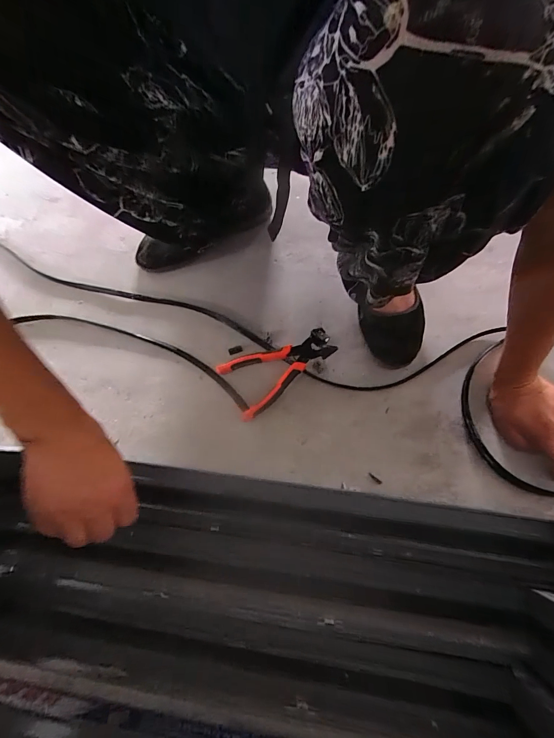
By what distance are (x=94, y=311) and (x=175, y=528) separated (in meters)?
0.376

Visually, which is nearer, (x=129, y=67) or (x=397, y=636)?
(x=129, y=67)

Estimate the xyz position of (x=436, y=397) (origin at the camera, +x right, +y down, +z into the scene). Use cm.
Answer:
(22.5, 4.1, 49.6)

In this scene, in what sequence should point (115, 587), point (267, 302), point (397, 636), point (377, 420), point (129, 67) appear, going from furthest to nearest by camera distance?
1. point (267, 302)
2. point (377, 420)
3. point (115, 587)
4. point (397, 636)
5. point (129, 67)

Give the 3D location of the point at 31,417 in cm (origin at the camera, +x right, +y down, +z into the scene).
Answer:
(-20.2, 4.0, 28.8)

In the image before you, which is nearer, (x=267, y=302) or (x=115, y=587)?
(x=115, y=587)

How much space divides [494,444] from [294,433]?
273mm

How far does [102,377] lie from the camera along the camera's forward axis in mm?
520

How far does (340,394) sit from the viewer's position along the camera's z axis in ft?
1.639

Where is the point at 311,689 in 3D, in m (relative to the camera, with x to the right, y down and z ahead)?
(0.034, 0.318, 0.347)

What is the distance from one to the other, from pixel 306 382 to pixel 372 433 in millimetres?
116

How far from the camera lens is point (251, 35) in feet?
1.026

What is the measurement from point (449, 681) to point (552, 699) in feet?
0.264

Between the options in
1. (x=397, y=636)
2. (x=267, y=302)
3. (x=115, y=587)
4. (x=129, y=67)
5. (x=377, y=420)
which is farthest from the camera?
(x=267, y=302)

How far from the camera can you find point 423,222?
0.176 meters

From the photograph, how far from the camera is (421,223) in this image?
17.9 cm

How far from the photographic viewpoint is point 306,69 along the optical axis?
0.601 ft

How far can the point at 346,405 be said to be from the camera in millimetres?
494

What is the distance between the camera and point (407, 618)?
0.364m

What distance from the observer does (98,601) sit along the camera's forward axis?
388 millimetres

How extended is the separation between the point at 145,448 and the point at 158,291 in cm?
26.7

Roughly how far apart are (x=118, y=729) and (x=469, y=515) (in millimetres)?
440

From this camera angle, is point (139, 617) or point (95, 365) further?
point (95, 365)
